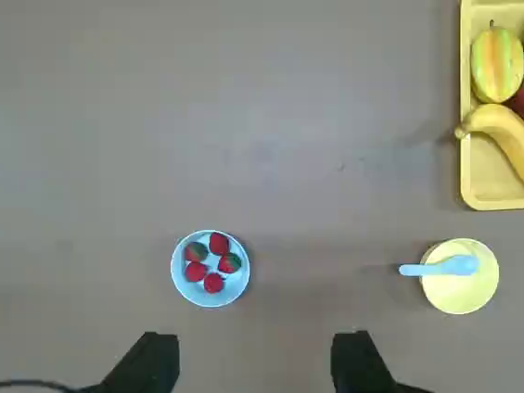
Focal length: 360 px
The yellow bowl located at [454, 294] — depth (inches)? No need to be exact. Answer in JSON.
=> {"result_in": 23}
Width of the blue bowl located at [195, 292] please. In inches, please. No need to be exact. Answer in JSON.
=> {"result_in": 5}
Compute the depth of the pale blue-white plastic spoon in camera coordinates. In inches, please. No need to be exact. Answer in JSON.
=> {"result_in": 22}
